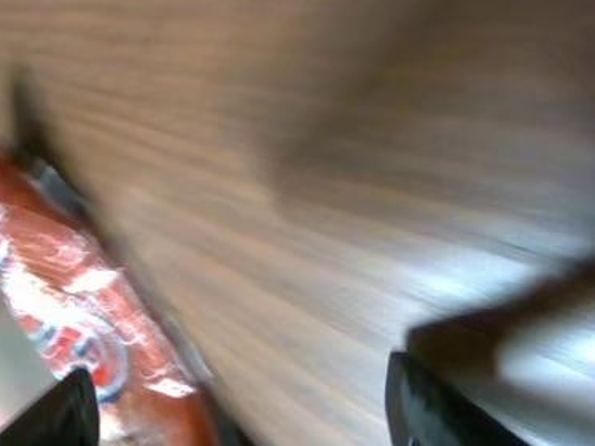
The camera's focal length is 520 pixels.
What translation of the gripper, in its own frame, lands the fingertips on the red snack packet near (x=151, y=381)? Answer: 2.4 cm left, 4.7 cm down and 5.6 cm forward
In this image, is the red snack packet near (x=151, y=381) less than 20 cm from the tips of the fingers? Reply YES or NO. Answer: YES
